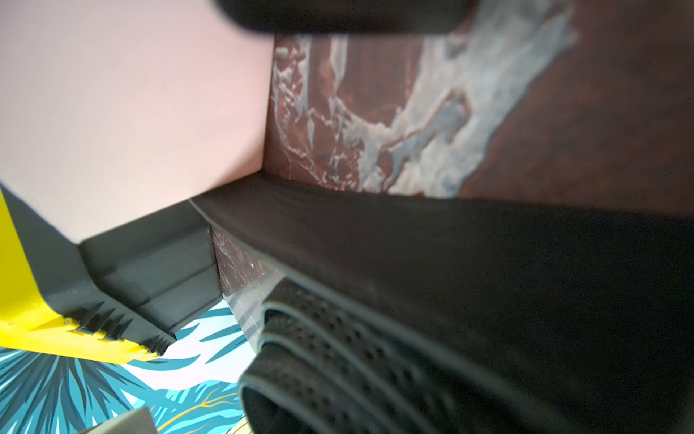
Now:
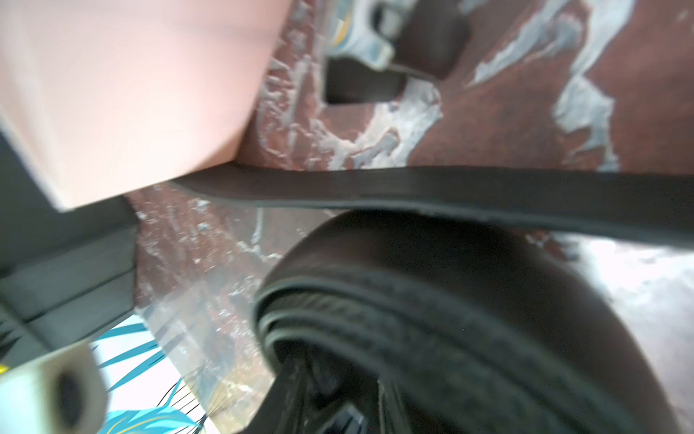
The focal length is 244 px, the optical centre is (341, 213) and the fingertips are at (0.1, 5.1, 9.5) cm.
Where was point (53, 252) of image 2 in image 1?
[141, 252]
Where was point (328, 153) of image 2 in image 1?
[355, 147]
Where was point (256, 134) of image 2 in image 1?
[276, 130]
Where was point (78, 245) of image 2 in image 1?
[160, 246]
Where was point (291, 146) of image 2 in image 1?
[311, 141]
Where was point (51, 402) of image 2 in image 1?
out of view
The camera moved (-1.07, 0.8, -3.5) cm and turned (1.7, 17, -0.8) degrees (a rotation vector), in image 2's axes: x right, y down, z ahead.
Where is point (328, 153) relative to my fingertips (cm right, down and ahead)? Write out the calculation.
Match in image 1: (355, 147)
Lens distortion: small
With the camera's turn undone = (355, 147) rotated by (-1.7, -17, 0.8) degrees = (283, 153)
Disparity in x = 283 − 328 = -45 px
Pixels from centre = 283 − 341 = -58 px
Depth = (focal length × move right − pixels from centre × move ahead) ÷ disparity = (244 × (-1.07) − (-58) × (-3.5)) ÷ (-45) = (-261.08 − 203) ÷ (-45) = -464.08 ÷ (-45) = 10.3 cm
Right of the camera = (x − centre x) × depth ÷ focal length = (328 − 341) × 10.3 ÷ 244 = -0.5 cm
Down from the camera = (y − centre y) × depth ÷ focal length = (153 − 213) × 10.3 ÷ 244 = -2.5 cm
From the fingertips = (right, down, depth) − fingertips = (-0.5, -2.5, 10.3) − (0.1, 5.1, 9.5) = (-0.6, -7.6, 0.8) cm
Would the fingertips close on that exact spot? no
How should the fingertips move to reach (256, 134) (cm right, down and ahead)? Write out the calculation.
Match in image 1: (276, 130)
Lens distortion: small
With the camera's turn undone = (276, 130) rotated by (-1.7, -17, 0.8) degrees = (192, 126)
Disparity in x = 192 − 256 = -64 px
Pixels from centre = 192 − 341 = -149 px
Depth = (focal length × move right − pixels from centre × move ahead) ÷ disparity = (244 × (-1.07) − (-149) × (-3.5)) ÷ (-64) = (-261.08 − 521.5) ÷ (-64) = -782.58 ÷ (-64) = 12.2 cm
Right of the camera ≈ -4.3 cm
Down from the camera ≈ -3.7 cm
From the fingertips = (right, down, depth) − fingertips = (-4.3, -3.7, 12.2) − (0.1, 5.1, 9.5) = (-4.4, -8.8, 2.7) cm
Would the fingertips close on that exact spot? no
